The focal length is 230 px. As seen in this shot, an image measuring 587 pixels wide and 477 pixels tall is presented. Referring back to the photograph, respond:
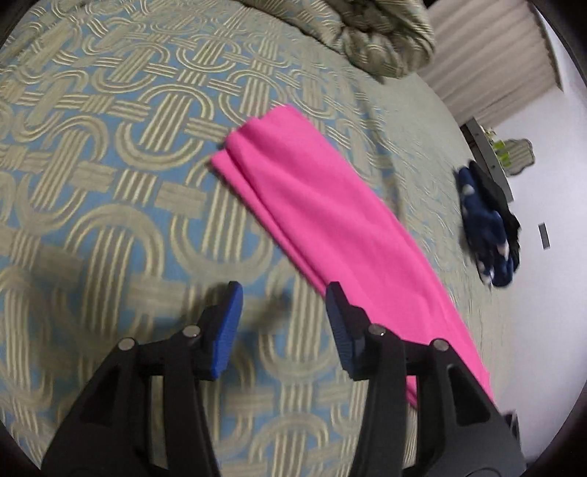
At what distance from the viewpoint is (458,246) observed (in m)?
0.304

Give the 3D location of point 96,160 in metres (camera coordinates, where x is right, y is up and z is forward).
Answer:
(-0.117, 0.044, 0.099)

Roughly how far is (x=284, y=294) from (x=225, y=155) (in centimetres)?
9.8

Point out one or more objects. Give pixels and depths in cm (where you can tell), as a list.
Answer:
- pink pants (330, 220): 15.9 cm
- dark blue dotted garment (488, 228)
- patterned bedspread (110, 165): 10.3 cm
- rumpled olive duvet (378, 40)

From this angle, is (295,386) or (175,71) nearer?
(295,386)

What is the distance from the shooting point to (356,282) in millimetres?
161

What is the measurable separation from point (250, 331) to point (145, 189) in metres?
0.102

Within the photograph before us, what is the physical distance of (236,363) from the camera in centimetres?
10.8

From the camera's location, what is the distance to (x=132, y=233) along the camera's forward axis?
0.337ft

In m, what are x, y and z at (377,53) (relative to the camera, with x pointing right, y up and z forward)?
(0.184, 0.353, 0.314)

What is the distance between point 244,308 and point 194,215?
0.198ft

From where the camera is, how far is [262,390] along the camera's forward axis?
10.8 cm

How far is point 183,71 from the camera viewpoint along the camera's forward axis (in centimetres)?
14.8

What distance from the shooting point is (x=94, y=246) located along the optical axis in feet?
0.292

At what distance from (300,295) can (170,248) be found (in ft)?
0.276

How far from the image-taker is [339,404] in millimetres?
126

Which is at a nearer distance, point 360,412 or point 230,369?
point 230,369

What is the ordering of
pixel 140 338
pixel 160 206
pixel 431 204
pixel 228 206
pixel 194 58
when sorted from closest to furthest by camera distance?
pixel 140 338
pixel 160 206
pixel 228 206
pixel 194 58
pixel 431 204
